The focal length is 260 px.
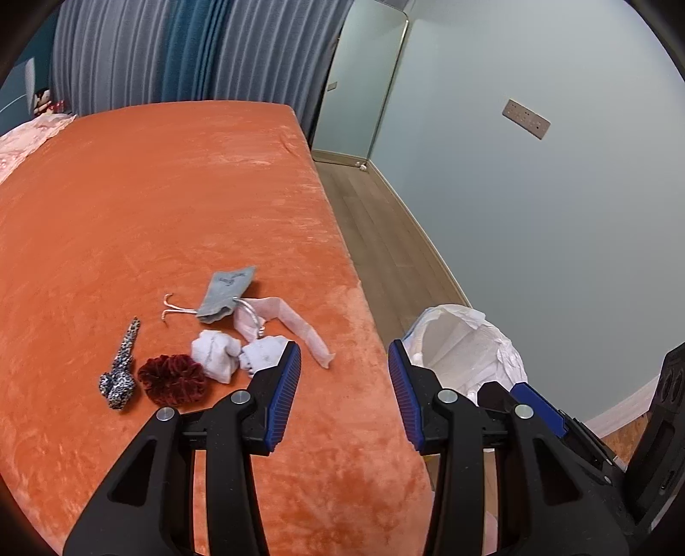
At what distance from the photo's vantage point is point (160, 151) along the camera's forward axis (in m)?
0.576

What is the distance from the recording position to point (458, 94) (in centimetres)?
107.1

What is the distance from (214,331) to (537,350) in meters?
1.073

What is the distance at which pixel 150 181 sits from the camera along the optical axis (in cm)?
47.5

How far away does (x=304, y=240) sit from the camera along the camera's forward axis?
47.7 cm

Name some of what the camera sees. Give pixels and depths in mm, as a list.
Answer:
- plush orange bedspread (171, 193): 467 mm

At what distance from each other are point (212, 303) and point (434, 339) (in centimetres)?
38.5

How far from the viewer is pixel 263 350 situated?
0.894ft

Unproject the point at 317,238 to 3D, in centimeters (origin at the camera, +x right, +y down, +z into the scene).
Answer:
(-5.1, -7.4, 49.3)

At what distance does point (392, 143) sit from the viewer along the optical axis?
1.689m

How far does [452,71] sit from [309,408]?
168.2 cm

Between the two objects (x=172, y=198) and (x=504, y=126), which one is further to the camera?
(x=504, y=126)

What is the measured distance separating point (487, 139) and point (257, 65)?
1.506m

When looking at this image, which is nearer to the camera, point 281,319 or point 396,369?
point 396,369

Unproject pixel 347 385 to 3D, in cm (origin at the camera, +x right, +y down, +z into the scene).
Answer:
(0.5, 13.7, 31.5)

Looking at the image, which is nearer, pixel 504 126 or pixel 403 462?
pixel 403 462

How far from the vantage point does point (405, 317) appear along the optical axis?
1.084m

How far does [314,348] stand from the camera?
0.313m
